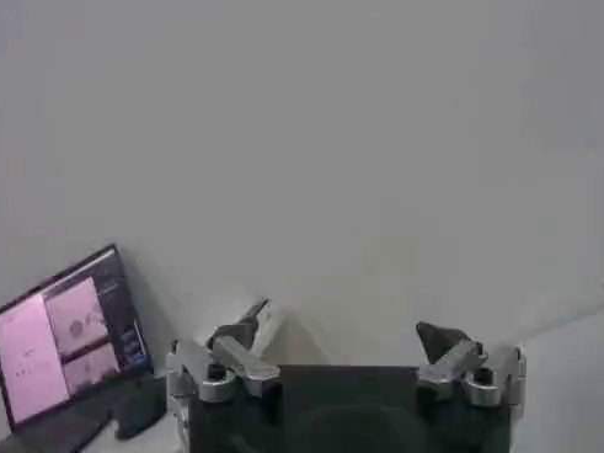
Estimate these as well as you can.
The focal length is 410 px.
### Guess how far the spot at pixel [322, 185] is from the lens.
657 millimetres.

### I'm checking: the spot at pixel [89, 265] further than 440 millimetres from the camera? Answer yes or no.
Yes.

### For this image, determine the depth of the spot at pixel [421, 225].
631 millimetres.

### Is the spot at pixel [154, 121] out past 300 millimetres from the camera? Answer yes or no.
Yes.

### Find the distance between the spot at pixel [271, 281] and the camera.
715 millimetres.

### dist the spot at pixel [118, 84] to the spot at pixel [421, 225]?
568 millimetres.

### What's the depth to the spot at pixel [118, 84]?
714 millimetres.

